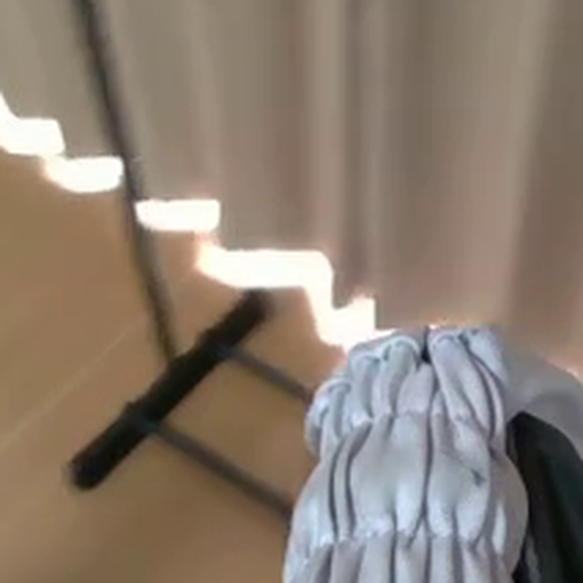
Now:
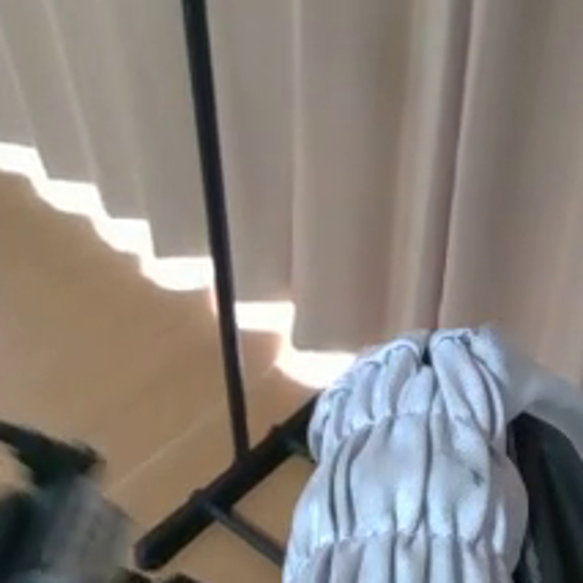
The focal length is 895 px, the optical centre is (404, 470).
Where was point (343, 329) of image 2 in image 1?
[267, 227]
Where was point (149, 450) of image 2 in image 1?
[74, 366]
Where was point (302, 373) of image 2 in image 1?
[228, 274]
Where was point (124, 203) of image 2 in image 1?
[29, 102]
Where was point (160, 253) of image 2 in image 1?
[70, 153]
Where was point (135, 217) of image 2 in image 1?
[42, 116]
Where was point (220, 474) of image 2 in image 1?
[150, 385]
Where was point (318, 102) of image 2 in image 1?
out of view
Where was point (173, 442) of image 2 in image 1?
[98, 354]
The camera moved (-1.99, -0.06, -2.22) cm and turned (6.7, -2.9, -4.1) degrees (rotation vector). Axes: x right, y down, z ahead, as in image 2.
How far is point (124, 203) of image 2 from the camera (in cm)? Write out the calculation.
Same point in image 1: (29, 102)
Lens distortion: small
With the camera's turn undone = (29, 102) rotated by (-6.7, 2.9, 4.1) degrees = (117, 202)
Disparity in x = 117 - 124 = -7 px, too small to triangulate
Depth ≈ 132.3 cm
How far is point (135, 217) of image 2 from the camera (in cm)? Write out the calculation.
Same point in image 1: (42, 116)
Lens distortion: small
With the camera's turn undone = (42, 116) rotated by (-6.7, 2.9, 4.1) degrees = (127, 216)
Disparity in x = 127 - 135 = -8 px, too small to triangulate
Depth ≈ 134.5 cm
